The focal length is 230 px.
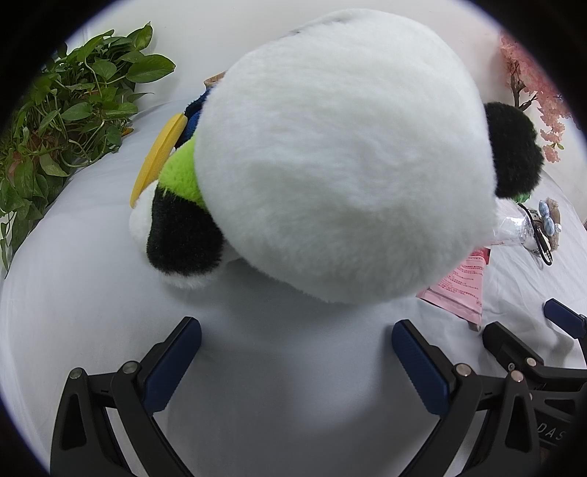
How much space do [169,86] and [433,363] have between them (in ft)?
2.272

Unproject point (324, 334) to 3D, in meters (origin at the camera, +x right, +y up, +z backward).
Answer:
(0.016, -0.043, -0.115)

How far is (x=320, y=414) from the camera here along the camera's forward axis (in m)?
0.089

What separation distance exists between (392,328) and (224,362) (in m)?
0.094

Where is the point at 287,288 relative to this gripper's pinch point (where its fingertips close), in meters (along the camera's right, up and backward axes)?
(-0.004, 0.014, -0.001)

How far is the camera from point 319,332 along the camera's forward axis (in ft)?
0.378

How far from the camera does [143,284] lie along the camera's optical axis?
5.22 inches

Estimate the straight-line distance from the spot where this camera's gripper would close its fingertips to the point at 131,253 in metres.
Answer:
0.138

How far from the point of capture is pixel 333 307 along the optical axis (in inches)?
4.87

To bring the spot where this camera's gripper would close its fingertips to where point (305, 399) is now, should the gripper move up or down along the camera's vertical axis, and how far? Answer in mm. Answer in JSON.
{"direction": "down", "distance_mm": 37}

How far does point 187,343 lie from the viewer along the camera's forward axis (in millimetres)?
93

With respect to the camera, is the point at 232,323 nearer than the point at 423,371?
No

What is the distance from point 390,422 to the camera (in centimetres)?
8.3

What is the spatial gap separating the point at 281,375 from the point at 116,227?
0.198 m

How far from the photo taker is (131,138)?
12.57 inches

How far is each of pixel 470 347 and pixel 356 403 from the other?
3.21 inches

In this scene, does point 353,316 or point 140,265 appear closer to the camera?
point 353,316

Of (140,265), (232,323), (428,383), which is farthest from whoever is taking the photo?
(140,265)

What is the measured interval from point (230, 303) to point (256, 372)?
0.143 ft

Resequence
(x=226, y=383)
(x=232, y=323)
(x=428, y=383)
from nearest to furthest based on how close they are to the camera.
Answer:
(x=428, y=383)
(x=226, y=383)
(x=232, y=323)

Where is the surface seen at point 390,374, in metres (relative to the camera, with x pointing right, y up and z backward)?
(0.051, -0.064, -0.099)

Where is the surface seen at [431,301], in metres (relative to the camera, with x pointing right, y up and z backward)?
(0.087, -0.030, -0.122)

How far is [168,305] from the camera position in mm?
124

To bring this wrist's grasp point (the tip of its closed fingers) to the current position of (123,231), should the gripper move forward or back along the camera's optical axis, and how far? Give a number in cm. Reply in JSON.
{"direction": "forward", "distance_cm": 3.4}

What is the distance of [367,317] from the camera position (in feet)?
0.391

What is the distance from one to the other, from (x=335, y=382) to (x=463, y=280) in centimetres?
11.5

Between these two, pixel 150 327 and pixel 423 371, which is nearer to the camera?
pixel 423 371
